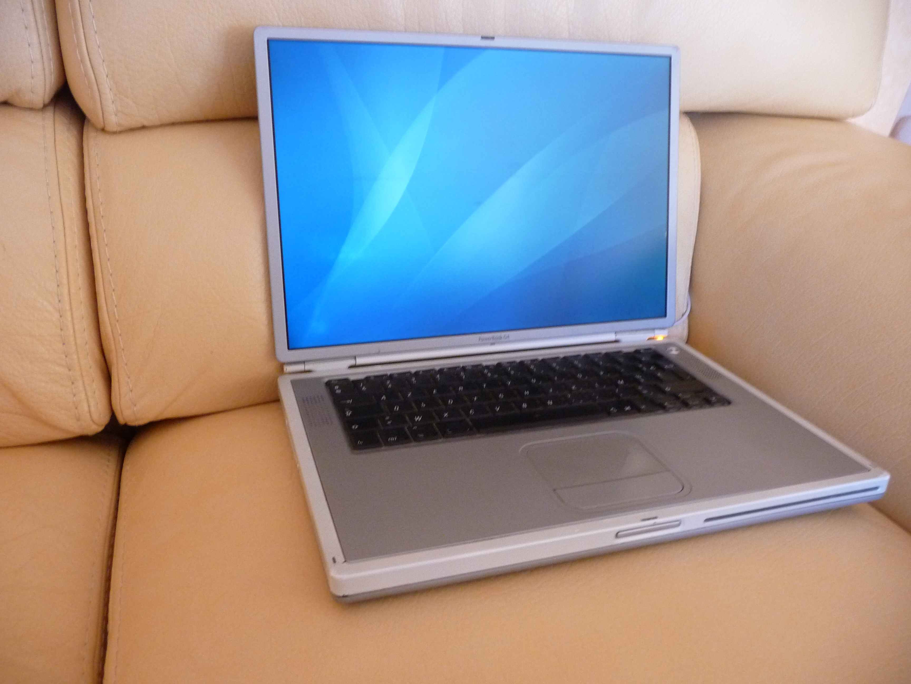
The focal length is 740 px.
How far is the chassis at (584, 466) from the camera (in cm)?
49.9
